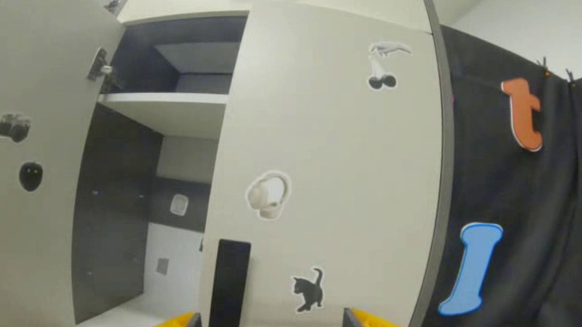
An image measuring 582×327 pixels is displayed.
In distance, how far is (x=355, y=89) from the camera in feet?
1.009

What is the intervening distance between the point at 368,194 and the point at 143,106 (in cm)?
36.5

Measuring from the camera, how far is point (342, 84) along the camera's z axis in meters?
0.307

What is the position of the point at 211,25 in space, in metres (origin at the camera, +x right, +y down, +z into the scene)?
(-0.125, -0.261, 0.417)

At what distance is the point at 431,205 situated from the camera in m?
0.297

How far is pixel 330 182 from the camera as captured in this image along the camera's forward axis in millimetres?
286

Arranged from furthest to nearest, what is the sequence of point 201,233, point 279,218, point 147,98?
point 201,233 > point 147,98 > point 279,218

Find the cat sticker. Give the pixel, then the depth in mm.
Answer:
(310, 292), 264 mm

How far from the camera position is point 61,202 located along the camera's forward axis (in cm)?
31.1

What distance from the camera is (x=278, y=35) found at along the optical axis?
0.309 m

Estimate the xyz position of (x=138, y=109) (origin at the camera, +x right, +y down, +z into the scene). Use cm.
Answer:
(-25.0, -10.8, 42.9)

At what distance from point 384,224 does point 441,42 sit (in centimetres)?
31.0

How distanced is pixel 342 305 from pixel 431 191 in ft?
0.564

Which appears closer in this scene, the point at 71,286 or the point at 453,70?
the point at 71,286

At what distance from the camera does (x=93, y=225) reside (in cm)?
39.8

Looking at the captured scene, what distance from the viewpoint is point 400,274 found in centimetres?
27.8

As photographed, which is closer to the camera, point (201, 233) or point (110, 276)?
point (110, 276)

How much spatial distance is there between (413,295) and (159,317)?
49.9 cm
